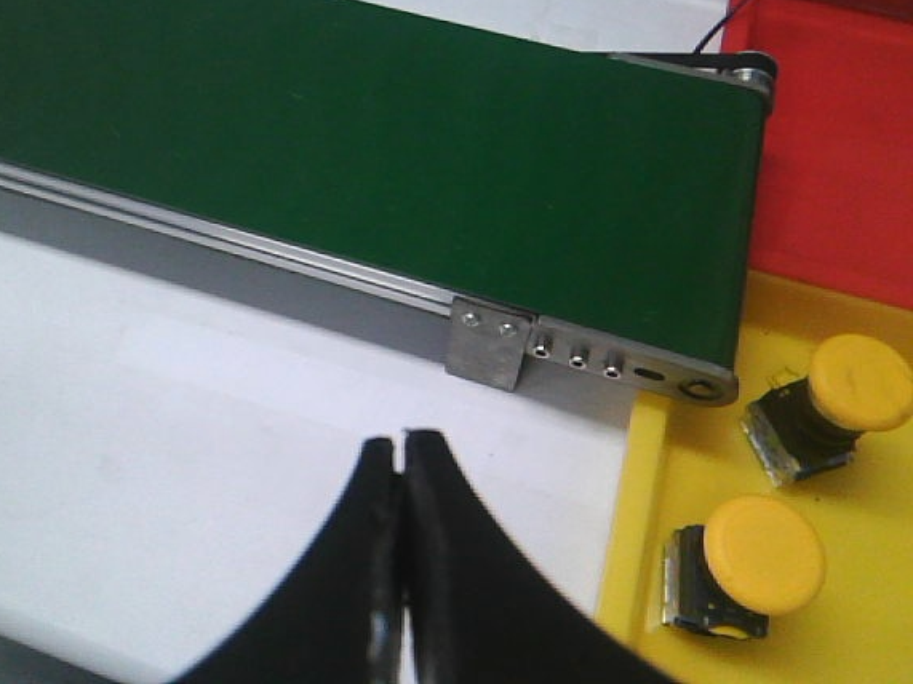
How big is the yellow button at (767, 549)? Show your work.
True size ≈ 3.6 cm
Opposite edges: (726, 591), (800, 517)
Apparent size = √((800 − 726)² + (591 − 517)²) = 105 px
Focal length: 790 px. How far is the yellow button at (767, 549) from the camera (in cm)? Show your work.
Depth = focal length × true size / apparent size = 790 × 3.6 / 105 = 27.1 cm
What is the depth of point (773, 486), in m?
0.345
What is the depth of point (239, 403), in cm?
36.7
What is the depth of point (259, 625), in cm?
6.9
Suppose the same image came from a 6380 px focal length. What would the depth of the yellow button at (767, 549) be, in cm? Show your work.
Depth = focal length × true size / apparent size = 6380 × 3.6 / 105 = 218.7 cm
